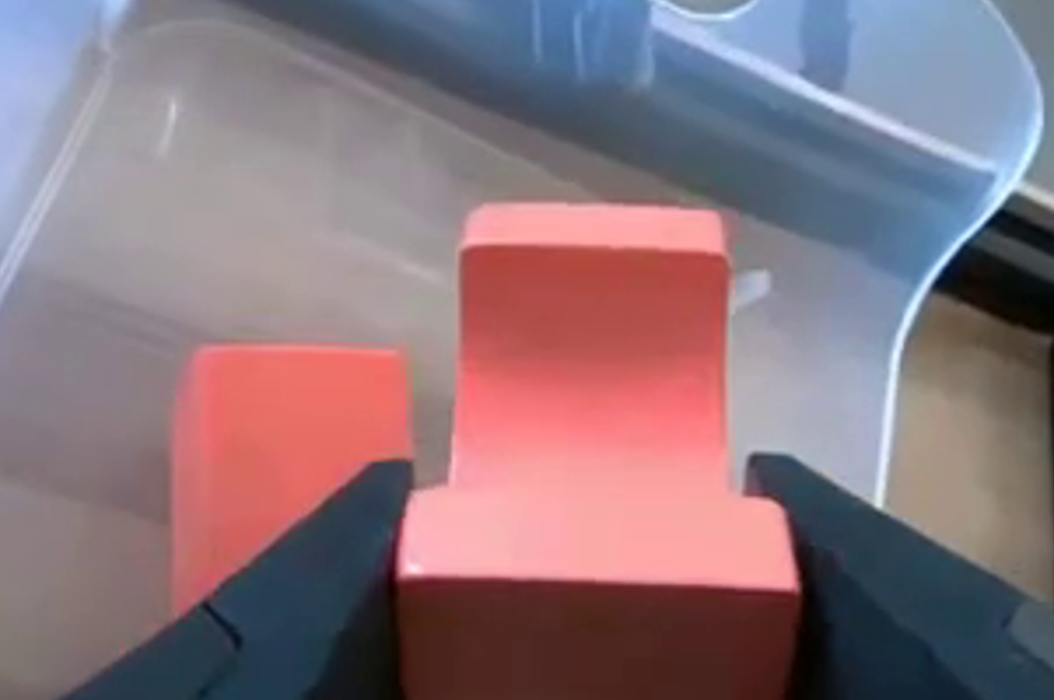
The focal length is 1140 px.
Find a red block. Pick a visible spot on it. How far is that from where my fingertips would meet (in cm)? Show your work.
Where the fingertips would meet: pixel (587, 505), depth ≈ 10.9 cm
Red block: pixel (600, 575), depth ≈ 8.3 cm
Ahead = object depth − fingertip depth = 8.3 − 10.9 = -2.6 cm
Right of the fingertips ≈ -0.2 cm
Down from the fingertips ≈ 0.1 cm
Distance = √(ahead² + right² + down²) = √((-2.6)² + (-0.2)² + 0.1²) = 2.6 cm
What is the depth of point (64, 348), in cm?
18.1
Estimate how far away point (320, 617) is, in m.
0.073
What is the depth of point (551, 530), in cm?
8.7
